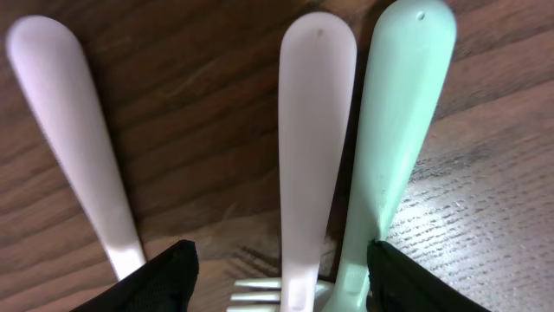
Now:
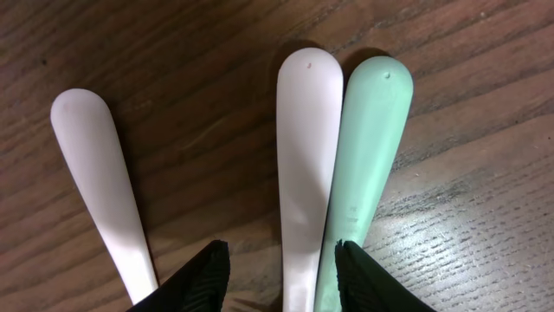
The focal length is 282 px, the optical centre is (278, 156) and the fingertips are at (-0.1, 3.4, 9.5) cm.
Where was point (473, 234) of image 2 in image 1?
[491, 204]
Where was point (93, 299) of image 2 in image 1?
[72, 262]
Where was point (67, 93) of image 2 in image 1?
[27, 20]
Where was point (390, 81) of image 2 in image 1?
[426, 23]
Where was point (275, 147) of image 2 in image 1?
[276, 107]
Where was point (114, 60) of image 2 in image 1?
out of view
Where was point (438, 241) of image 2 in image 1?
[451, 210]
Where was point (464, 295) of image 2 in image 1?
[473, 269]
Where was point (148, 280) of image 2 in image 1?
[130, 249]
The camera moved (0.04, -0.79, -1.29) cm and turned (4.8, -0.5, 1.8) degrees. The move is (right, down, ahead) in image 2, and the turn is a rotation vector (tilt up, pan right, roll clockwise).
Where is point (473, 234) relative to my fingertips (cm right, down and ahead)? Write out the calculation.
Match in image 1: (491, 204)
Lens distortion: small
With the camera's turn undone = (491, 204) rotated by (-4.8, 0.5, -1.8) degrees = (500, 222)
Shift in x = 500 - 473 = 27 px
Pixels from centre = 500 - 278 = 222 px
Depth = (focal length * move right - pixels from centre * move ahead) / shift = (282 * 0.04 - 222 * (-1.29)) / 27 = (11.28 - (-286.38)) / 27 = 297.66 / 27 = 11.0 cm
Right of the camera = (x - centre x) * depth / focal length = (473 - 278) * 11.0 / 282 = 7.6 cm
Down from the camera = (y - centre y) * depth / focal length = (234 - 156) * 11.0 / 282 = 3.0 cm
From the fingertips = (right, down, depth) - fingertips = (7.6, 3.0, 11.0) - (-0.1, 3.4, 9.5) = (7.7, -0.4, 1.5) cm
Between the fingers? no
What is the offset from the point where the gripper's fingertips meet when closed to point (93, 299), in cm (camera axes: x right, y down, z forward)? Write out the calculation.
Match in image 1: (72, 262)
Lens distortion: small
With the camera's turn undone = (72, 262) rotated by (-4.8, 0.5, -1.8) degrees = (72, 296)
Shift in x = 72 - 93 = -21 px
Pixels from centre = 72 - 278 = -206 px
Depth = (focal length * move right - pixels from centre * move ahead) / shift = (282 * 0.04 - (-206) * (-1.29)) / (-21) = (11.28 - 265.74) / (-21) = -254.46 / (-21) = 12.1 cm
Right of the camera ≈ -8.1 cm
Down from the camera ≈ 6.2 cm
From the fingertips = (right, down, depth) - fingertips = (-8.1, 6.2, 12.1) - (-0.1, 3.4, 9.5) = (-8.0, 2.8, 2.6) cm
Between the fingers? no
